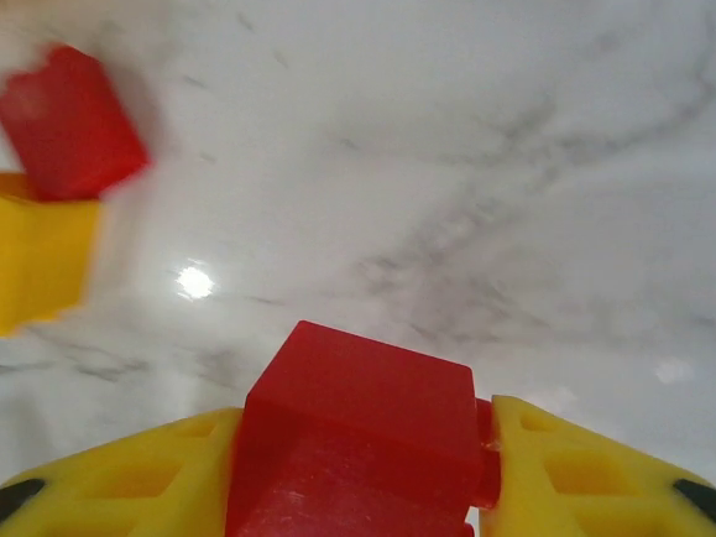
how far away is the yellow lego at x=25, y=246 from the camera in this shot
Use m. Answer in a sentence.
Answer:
The depth of the yellow lego at x=25, y=246 is 0.134 metres.
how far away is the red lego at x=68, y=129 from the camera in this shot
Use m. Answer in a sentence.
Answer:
The depth of the red lego at x=68, y=129 is 0.139 metres.
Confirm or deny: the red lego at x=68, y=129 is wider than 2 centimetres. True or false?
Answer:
True.
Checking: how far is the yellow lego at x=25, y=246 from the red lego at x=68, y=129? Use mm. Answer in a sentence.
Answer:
distance from the yellow lego at x=25, y=246 to the red lego at x=68, y=129 is roughly 35 millimetres
